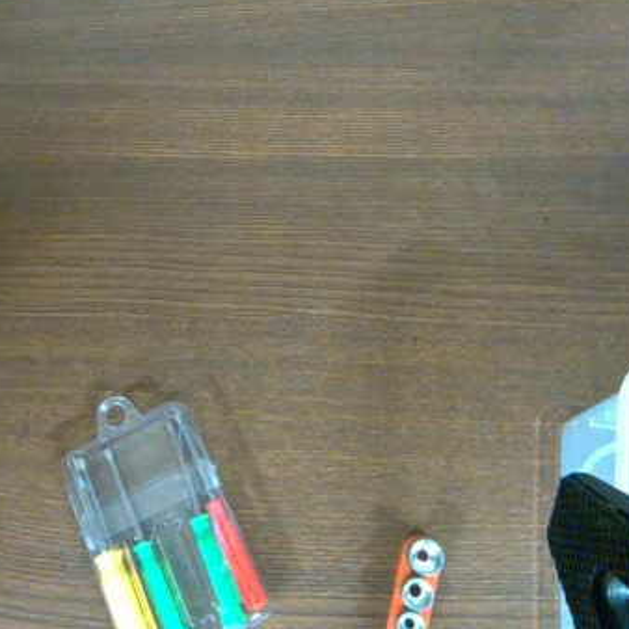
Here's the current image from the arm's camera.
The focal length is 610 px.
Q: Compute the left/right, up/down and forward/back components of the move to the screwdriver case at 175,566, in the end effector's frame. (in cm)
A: left: 4.6 centimeters, down: 17.9 centimeters, forward: 13.8 centimeters
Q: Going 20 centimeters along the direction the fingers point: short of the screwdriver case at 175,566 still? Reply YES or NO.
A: NO
